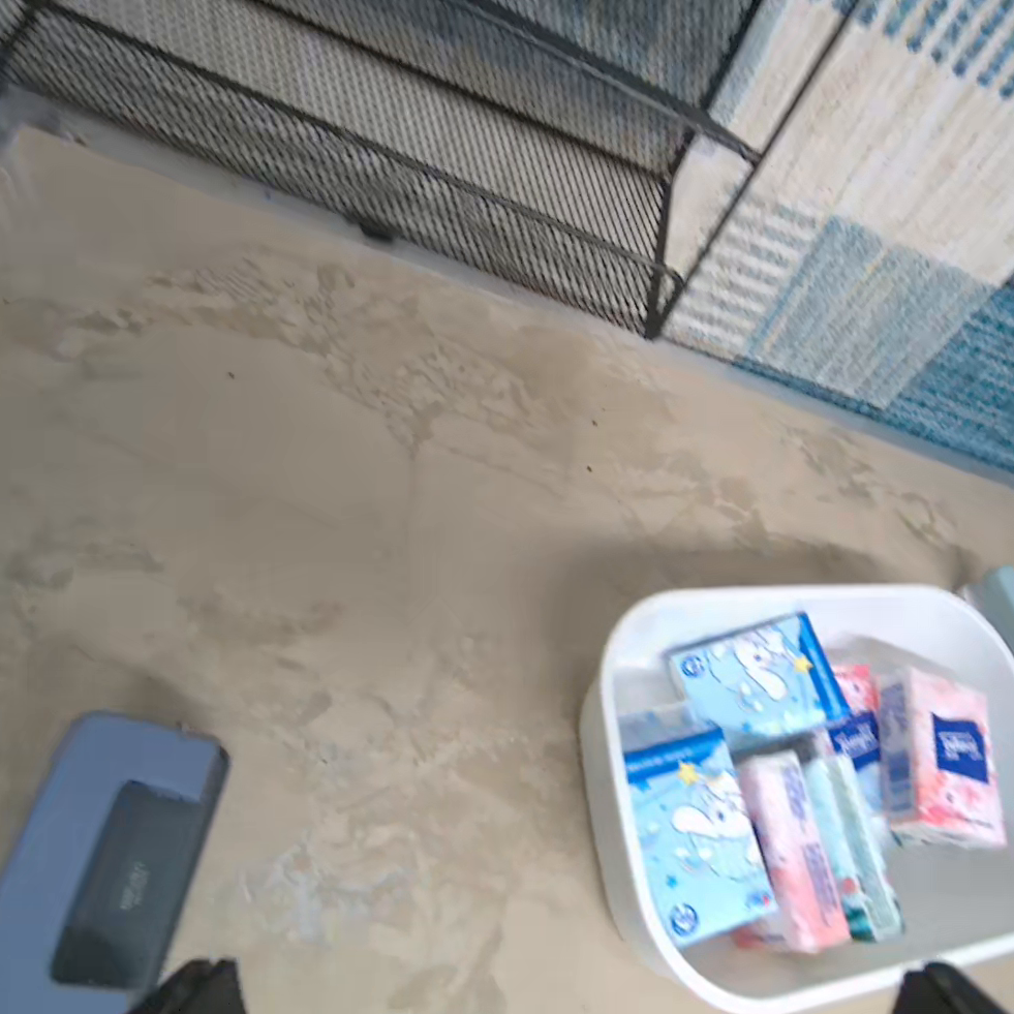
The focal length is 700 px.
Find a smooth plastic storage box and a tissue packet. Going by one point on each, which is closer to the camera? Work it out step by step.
Smooth plastic storage box: pixel (988, 901), depth ≈ 33.8 cm
Tissue packet: pixel (699, 841), depth ≈ 28.0 cm
Comparison: 28.0 < 33.8
Answer: tissue packet
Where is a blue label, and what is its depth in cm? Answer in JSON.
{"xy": [960, 742], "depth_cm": 34.8}
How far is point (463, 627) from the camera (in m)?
0.346
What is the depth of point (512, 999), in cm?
28.6
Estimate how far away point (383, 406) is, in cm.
38.7
